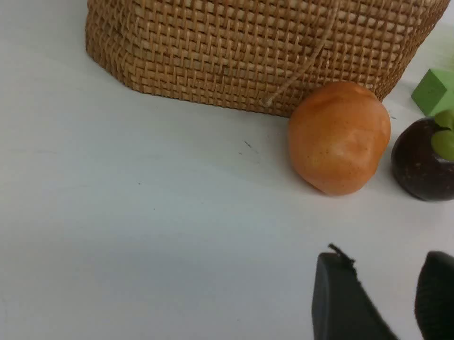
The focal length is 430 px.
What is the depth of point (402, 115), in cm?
41.1
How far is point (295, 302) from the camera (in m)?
0.23
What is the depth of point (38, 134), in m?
0.26
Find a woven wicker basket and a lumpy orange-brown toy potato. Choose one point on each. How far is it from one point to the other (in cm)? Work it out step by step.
Woven wicker basket: at (243, 46), depth ≈ 29.4 cm
Lumpy orange-brown toy potato: at (339, 137), depth ≈ 26.5 cm
Gap in the image plane ≈ 8.6 cm
Depth gap = 29.4 − 26.5 = 2.9 cm
Distance = √(gap in the image plane² + depth gap²) = √(8.6² + 2.9²) = 9.1 cm
